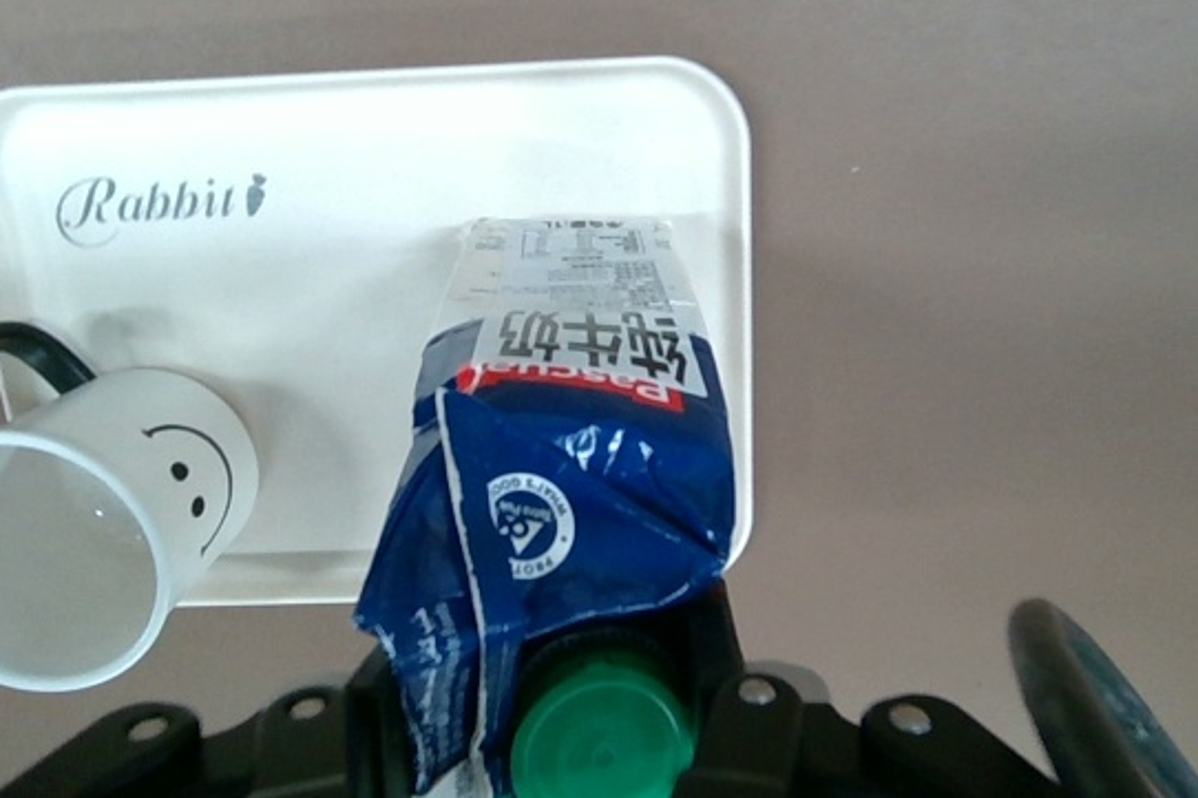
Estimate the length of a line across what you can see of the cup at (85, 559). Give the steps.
Physical span ≈ 12.1 cm
Endpoints: (85, 365), (85, 686)
Span in pixels = 686 - 365 = 321 px
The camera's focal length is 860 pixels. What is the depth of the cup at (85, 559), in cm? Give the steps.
Distance from the camera = focal length * physical span / span in pixels = 860 * 12.1 / 321 = 32.4 cm
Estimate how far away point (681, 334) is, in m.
0.177
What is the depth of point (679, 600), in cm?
13.6
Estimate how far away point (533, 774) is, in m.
0.127
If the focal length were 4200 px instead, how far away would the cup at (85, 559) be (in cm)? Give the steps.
Distance from the camera = focal length * physical span / span in pixels = 4200 * 12.1 / 321 = 158.3 cm
